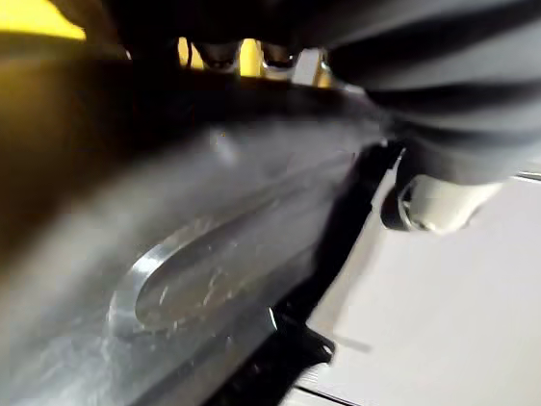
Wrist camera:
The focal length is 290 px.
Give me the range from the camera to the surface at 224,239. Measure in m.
Maybe 0.081 meters.

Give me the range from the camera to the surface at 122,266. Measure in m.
Maybe 0.064 meters.

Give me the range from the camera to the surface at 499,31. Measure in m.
Maybe 0.044 meters.

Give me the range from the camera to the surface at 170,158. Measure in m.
Maybe 0.065 meters.

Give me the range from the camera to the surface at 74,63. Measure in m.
Maybe 0.064 meters.

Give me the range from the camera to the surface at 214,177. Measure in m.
Maybe 0.071 meters.

